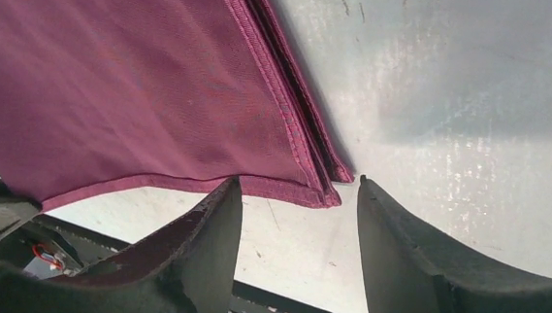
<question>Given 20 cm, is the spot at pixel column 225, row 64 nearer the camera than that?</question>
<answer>yep</answer>
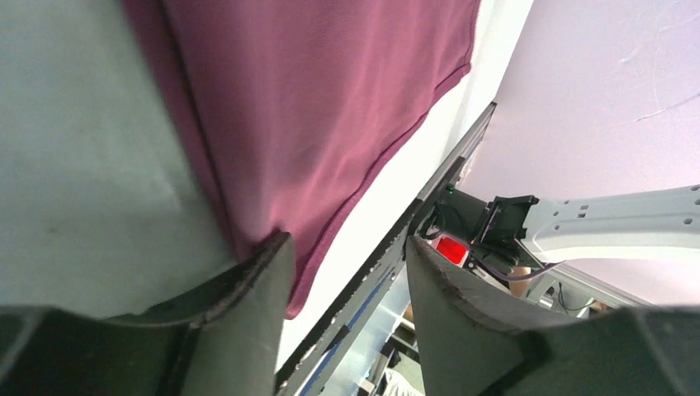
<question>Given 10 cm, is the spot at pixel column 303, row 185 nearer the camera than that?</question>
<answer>nope</answer>
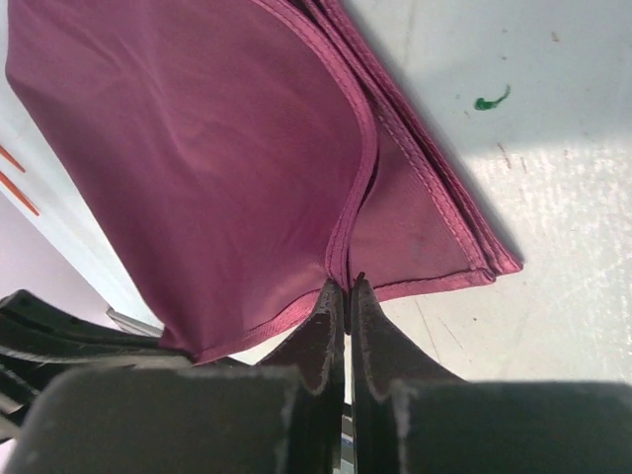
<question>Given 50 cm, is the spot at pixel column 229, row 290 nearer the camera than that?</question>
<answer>yep</answer>
